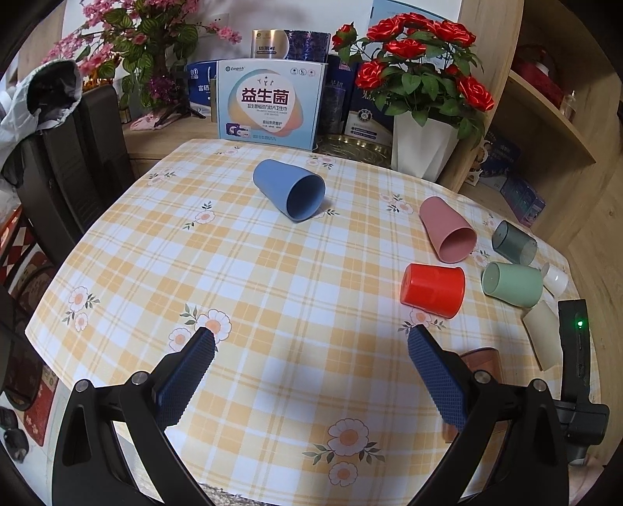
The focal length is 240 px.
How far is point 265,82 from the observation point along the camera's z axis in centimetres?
44.2

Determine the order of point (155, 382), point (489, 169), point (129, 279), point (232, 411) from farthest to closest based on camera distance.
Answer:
point (489, 169) → point (129, 279) → point (232, 411) → point (155, 382)

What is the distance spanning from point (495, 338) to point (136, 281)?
48.0cm

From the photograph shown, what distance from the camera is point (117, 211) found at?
0.31 meters

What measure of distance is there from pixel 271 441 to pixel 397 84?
525 mm

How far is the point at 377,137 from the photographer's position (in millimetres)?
662

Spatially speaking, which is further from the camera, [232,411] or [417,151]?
[417,151]

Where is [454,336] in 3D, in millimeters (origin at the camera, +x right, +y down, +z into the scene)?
(179, 96, 247)

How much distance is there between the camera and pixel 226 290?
0.25 metres

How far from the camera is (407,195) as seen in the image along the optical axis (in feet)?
1.44

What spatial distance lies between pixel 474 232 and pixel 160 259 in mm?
432

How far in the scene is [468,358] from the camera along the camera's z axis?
0.571 feet

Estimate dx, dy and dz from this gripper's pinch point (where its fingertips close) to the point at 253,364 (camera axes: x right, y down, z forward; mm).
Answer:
(-52, 64, 73)

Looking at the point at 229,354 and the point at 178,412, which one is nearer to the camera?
the point at 178,412

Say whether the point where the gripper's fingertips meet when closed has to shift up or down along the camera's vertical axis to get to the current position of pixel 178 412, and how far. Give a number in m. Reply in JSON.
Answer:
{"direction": "down", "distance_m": 0.022}

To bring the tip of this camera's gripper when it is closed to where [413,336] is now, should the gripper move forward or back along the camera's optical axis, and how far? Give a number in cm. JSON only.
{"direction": "back", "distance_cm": 2.5}

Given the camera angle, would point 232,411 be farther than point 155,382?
Yes

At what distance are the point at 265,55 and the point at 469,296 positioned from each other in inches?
28.19

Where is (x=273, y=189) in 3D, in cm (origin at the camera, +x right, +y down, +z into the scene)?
(-4.8, -9.3, 31.1)

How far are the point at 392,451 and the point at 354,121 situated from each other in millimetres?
768

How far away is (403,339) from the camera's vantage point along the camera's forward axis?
23.9 cm

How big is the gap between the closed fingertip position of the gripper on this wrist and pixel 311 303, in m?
0.13

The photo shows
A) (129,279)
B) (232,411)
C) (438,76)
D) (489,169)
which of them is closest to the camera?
(232,411)

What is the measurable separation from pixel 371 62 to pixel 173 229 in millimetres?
454

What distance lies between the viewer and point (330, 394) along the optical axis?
19.5 cm

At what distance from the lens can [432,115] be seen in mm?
355

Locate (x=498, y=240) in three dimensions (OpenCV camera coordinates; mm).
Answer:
(373, -36, 366)
